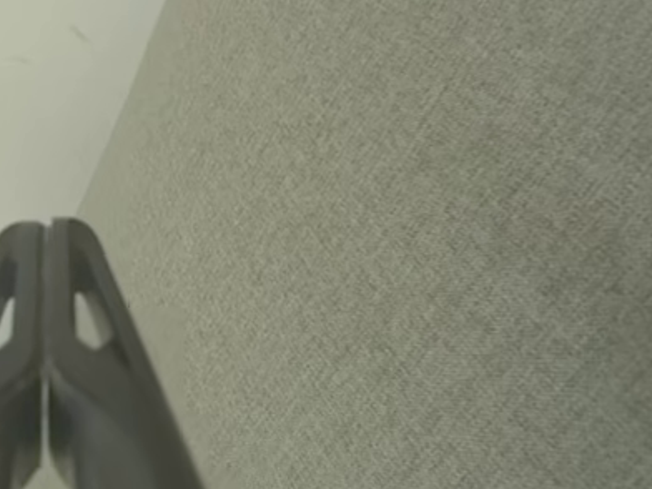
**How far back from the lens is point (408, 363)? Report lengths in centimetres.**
about 21.7 cm

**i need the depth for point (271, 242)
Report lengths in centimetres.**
about 28.0 cm

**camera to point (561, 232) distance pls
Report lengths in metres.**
about 0.192 m

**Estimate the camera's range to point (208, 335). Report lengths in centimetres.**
about 29.7 cm

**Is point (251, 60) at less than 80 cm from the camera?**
yes

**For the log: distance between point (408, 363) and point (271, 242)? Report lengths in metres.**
about 0.079 m

